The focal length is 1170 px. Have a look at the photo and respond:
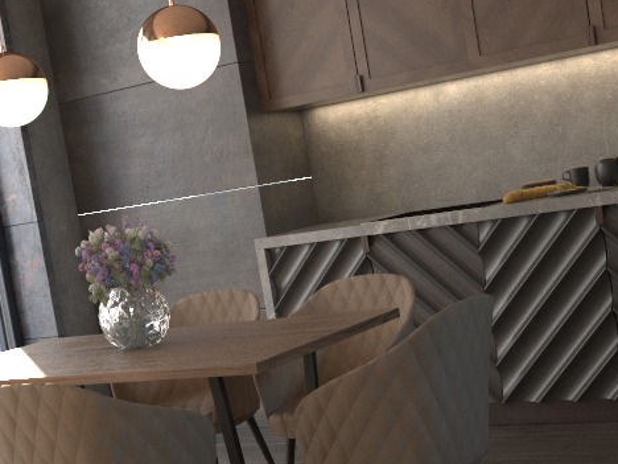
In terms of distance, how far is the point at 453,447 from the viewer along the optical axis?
2922mm

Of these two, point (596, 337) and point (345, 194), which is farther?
point (345, 194)

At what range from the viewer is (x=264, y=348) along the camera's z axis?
3.13m

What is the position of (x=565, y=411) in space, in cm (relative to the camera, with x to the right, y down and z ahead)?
(109, 76, 490)

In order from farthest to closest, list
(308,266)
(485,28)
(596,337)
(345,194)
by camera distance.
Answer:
1. (345,194)
2. (308,266)
3. (485,28)
4. (596,337)

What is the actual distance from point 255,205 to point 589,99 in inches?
65.4

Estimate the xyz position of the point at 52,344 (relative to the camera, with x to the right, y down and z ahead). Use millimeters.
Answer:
(-903, 396, 4118)

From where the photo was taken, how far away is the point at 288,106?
569cm

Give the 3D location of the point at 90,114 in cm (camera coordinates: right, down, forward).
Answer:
(-115, -62, 618)

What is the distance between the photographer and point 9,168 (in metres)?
6.08

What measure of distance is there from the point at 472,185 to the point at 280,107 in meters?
1.01

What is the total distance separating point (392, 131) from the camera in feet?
19.0

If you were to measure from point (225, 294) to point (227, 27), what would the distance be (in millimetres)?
1736

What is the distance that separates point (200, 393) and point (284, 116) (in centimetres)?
200

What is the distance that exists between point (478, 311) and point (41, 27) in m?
3.98

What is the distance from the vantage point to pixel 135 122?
19.8 ft

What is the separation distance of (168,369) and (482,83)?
9.67 feet

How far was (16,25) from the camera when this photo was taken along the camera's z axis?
611cm

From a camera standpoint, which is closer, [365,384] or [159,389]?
[365,384]

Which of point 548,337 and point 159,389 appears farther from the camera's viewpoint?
point 548,337

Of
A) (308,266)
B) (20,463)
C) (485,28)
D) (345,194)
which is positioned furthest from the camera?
(345,194)

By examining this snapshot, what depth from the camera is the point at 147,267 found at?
3.51 m

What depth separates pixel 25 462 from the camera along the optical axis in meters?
2.77
